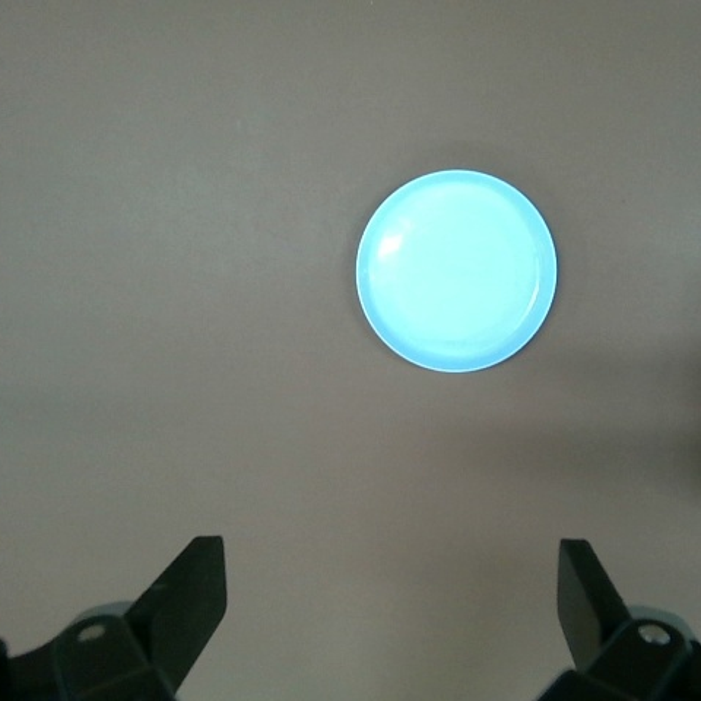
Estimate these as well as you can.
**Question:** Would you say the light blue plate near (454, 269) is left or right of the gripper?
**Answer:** Right

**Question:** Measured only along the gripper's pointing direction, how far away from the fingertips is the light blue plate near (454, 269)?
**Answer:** 383 millimetres

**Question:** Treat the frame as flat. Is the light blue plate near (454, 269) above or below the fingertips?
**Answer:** Above

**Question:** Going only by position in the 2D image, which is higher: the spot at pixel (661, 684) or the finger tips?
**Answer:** The finger tips

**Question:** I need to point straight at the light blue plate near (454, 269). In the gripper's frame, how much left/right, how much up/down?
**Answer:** Right 36 millimetres; up 111 millimetres

